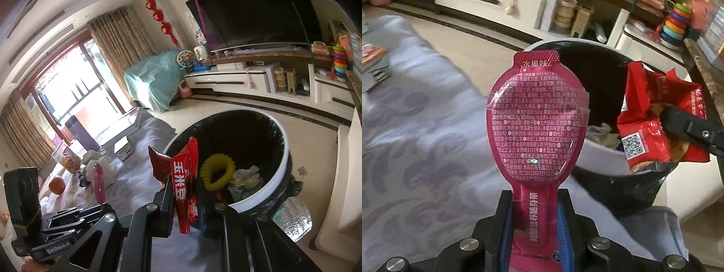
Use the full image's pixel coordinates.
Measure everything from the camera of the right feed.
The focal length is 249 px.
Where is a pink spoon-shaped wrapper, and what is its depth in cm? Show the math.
Location: (537, 124)
Edges: (491, 153), (573, 167)
Size in the image = sqrt((573 - 491)**2 + (167 - 153)**2) = 83 px
Actual size ~ 3.3 cm
Depth = focal length * actual size / size in the image = 249 * 3.3 / 83 = 9.9 cm
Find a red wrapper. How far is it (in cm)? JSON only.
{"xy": [655, 116], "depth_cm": 14.7}
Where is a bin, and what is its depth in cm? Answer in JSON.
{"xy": [594, 154], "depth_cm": 17.7}
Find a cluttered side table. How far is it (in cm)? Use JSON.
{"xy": [705, 76], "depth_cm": 56.5}
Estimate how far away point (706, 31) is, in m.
0.691
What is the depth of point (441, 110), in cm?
19.4
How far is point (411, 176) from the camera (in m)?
0.154
